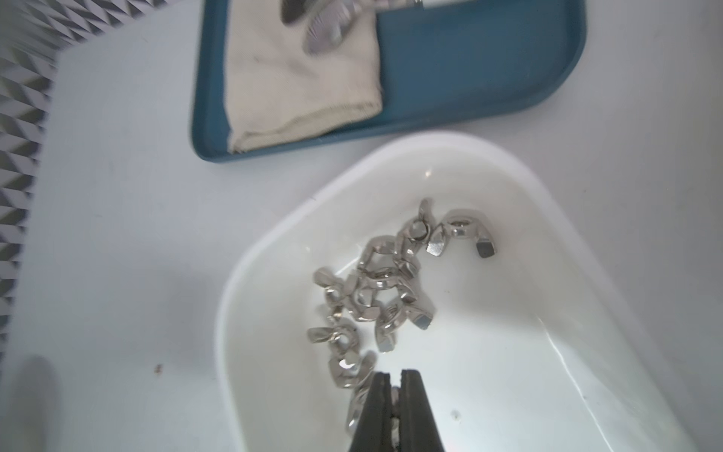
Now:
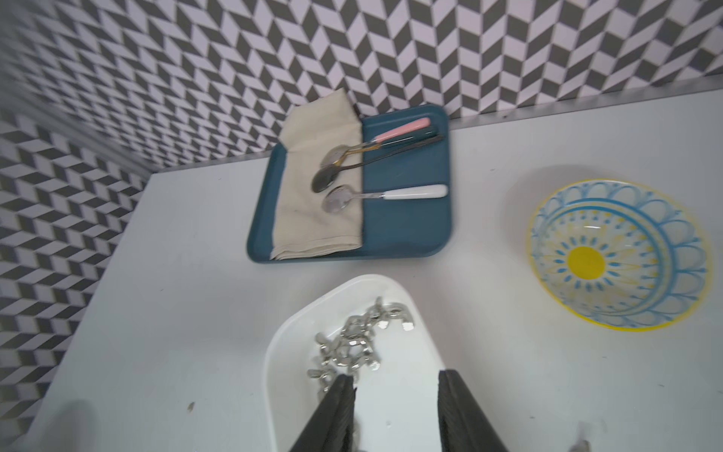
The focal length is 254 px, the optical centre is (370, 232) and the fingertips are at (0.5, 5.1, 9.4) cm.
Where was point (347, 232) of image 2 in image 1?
[352, 83]
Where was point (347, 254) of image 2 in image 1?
[358, 128]
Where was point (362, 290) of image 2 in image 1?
[389, 185]
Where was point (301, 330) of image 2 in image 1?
[285, 266]
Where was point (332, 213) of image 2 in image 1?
[322, 53]
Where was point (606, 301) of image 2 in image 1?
out of view
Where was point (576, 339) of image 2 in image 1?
out of view
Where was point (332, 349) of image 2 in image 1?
[345, 294]
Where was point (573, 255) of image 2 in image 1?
out of view
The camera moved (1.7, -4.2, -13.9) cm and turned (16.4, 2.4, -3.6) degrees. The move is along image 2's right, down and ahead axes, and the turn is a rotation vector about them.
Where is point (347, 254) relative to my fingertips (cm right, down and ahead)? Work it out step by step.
In image 1: (358, 128)
Lens distortion: small, but non-square pixels can throw off triangulation
Depth by eye ~ 32.7 cm
Right of the camera = (x - centre x) * depth / focal length = (347 - 370) * 32.7 / 254 = -3.0 cm
Down from the camera = (y - centre y) * depth / focal length = (254 - 232) * 32.7 / 254 = 2.8 cm
From the fingertips = (right, down, depth) - fingertips = (-3.0, 2.8, 32.7) - (0.5, 5.1, 9.4) = (-3.5, -2.3, 23.3) cm
Would closing now pinch that exact spot? no
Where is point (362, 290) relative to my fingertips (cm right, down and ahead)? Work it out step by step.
In image 1: (389, 185)
Lens distortion: small, but non-square pixels can throw off triangulation
Depth by eye ~ 26.0 cm
Right of the camera ~ -0.9 cm
Down from the camera ~ 5.5 cm
From the fingertips = (right, down, depth) - fingertips = (-0.9, 5.5, 26.0) - (0.5, 5.1, 9.4) = (-1.4, 0.4, 16.6) cm
Would closing now pinch that exact spot? no
